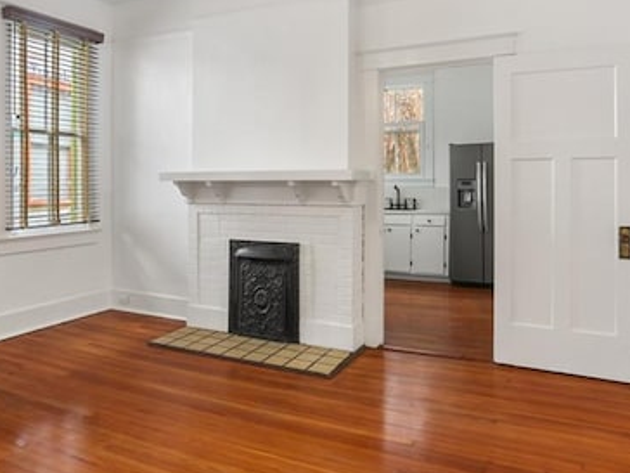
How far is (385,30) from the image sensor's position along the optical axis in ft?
14.0

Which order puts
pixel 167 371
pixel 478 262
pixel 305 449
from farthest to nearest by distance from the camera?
1. pixel 478 262
2. pixel 167 371
3. pixel 305 449

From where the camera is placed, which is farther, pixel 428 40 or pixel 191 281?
pixel 191 281

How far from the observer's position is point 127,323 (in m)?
5.04

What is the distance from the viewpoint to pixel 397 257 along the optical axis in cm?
766

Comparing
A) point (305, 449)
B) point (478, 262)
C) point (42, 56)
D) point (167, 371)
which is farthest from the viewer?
point (478, 262)

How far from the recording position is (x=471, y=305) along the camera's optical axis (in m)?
6.11

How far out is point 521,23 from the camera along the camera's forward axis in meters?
3.91

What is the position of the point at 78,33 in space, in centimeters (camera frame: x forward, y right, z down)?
(488, -224, -192)

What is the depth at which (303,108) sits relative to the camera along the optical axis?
437 centimetres

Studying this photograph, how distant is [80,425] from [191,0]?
3724 mm

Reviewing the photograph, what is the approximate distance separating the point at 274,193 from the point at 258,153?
0.38m

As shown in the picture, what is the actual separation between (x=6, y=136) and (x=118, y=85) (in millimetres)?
1384

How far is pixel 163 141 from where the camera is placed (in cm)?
523

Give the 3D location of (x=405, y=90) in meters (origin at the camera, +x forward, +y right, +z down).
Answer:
(7.94, 1.28, -2.10)

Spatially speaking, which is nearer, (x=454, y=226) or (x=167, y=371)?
(x=167, y=371)

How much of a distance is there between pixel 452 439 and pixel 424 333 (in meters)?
2.02

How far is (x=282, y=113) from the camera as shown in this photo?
14.6 feet

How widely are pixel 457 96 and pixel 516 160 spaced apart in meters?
3.96

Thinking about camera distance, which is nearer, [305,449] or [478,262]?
[305,449]

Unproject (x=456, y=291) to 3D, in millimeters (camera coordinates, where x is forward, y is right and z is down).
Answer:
(6866, 1645, 634)

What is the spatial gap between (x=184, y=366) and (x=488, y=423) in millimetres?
1991

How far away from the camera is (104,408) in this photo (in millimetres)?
3162
